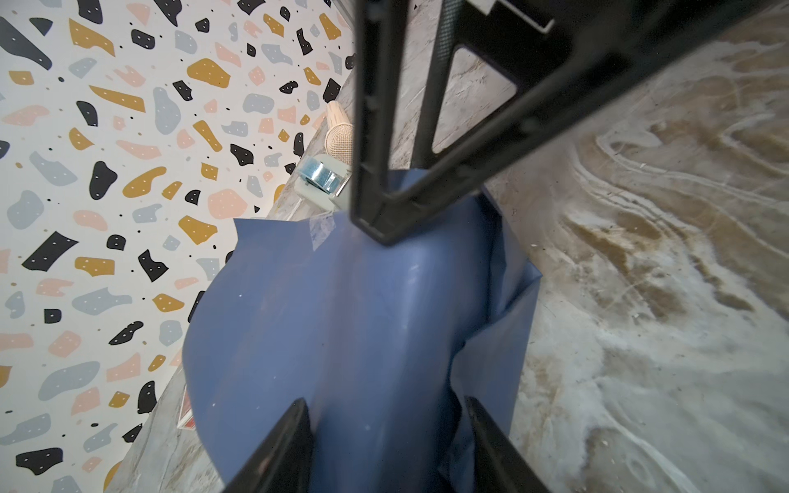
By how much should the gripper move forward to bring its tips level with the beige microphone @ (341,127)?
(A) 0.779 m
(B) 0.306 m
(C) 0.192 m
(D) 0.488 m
B
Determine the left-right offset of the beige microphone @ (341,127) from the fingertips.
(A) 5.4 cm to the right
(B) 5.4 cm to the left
B
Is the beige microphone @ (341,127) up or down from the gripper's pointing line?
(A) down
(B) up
B
